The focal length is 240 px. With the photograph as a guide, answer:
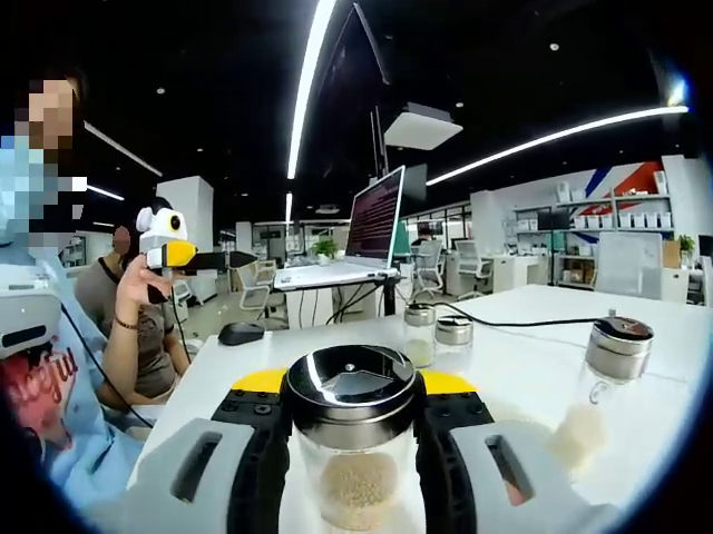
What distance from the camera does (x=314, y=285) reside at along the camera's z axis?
460 millimetres

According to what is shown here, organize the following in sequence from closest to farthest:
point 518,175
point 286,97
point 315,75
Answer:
point 315,75, point 286,97, point 518,175

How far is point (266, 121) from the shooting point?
2610mm

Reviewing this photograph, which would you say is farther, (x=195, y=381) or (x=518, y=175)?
(x=518, y=175)

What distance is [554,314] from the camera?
0.426 metres

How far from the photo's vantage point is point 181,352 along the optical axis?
0.628 m

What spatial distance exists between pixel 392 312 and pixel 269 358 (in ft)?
1.438

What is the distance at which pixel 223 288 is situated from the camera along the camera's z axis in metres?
4.822

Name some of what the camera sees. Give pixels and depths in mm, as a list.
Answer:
- steel lid [351, 428]: 70 mm

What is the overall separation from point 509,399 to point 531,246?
4985 millimetres

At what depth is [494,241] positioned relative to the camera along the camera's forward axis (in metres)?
4.631

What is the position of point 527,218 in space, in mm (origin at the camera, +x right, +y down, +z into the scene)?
(3632, -1006, 3893)

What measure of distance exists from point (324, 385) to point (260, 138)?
3.837 m

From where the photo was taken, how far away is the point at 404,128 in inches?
105.15

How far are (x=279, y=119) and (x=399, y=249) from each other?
7.988 ft

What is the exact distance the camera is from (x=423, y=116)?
234.0 centimetres

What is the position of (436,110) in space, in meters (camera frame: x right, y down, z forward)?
(1.036, -1.986, 2.381)

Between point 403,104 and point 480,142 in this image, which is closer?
point 403,104
